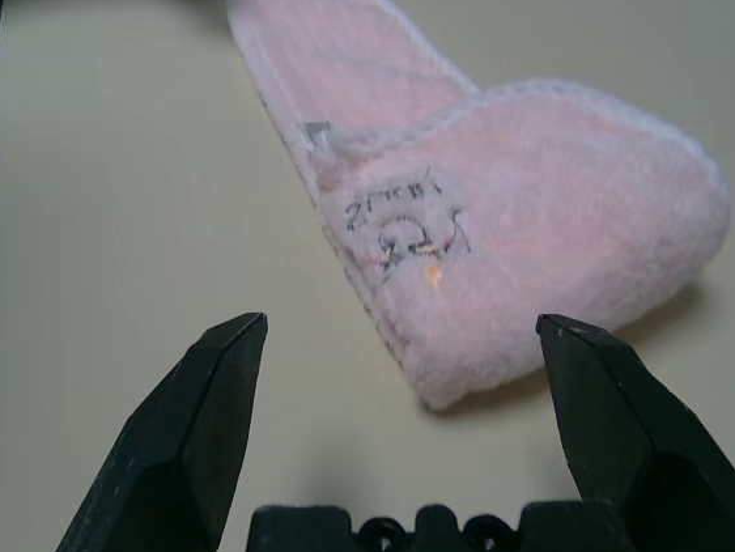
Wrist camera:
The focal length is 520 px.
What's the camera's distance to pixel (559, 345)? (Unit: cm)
11.3 cm.
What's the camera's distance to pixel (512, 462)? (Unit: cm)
16.8 cm.
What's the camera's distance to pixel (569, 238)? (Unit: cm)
19.8 cm.
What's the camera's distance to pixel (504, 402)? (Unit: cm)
18.3 cm.
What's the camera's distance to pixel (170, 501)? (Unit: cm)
7.5 cm.
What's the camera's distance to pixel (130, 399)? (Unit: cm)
17.3 cm.
